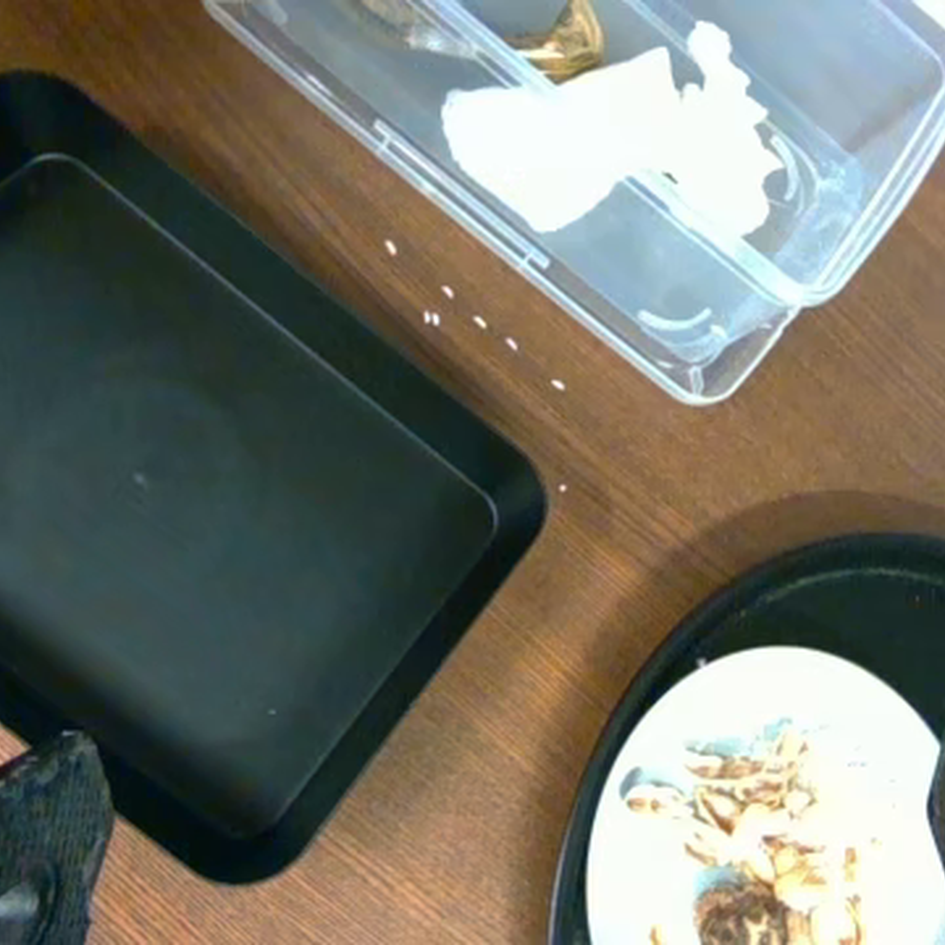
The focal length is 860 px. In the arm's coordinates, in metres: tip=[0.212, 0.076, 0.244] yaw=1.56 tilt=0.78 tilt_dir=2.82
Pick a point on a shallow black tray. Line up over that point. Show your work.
Shallow black tray: at (61, 431)
Going straight down, the gripper lands at: (335, 730)
Gap right in the picture: about -0.112 m
Gap up in the picture: about 0.111 m
Picture right, in the arm's axes = (cos(yaw), sin(yaw)) = (cos(1.56), sin(1.56)) = (0.011, 1.000)
Picture up, in the arm's axes = (-sin(yaw), cos(yaw)) = (-1.000, 0.011)
Move = gap right * picture right + gap up * picture up = -0.112 * (0.011, 1.000) + 0.111 * (-1.000, 0.011) = (-0.112, -0.111) m
New position = tip + move = (0.212, 0.076) + (-0.112, -0.111) = (0.100, -0.035) m
Length of the move = sqrt((-0.112)^2 + (-0.111)^2) = 0.158 m
Already lined up (within 0.02 m)? 0.158 >= 0.02, so no
